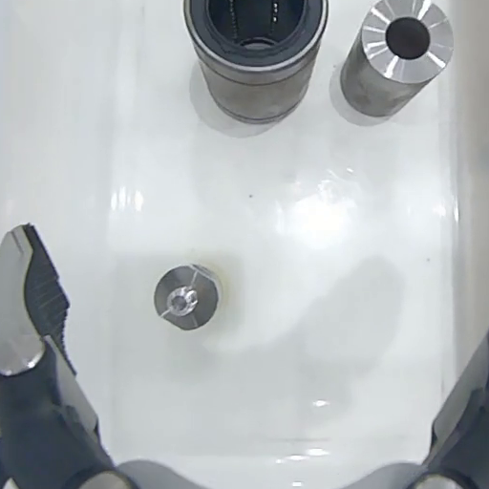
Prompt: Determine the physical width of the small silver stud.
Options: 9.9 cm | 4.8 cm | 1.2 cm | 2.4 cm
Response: 2.4 cm

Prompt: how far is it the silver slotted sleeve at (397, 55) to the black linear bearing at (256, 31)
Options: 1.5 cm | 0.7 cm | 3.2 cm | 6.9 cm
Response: 6.9 cm

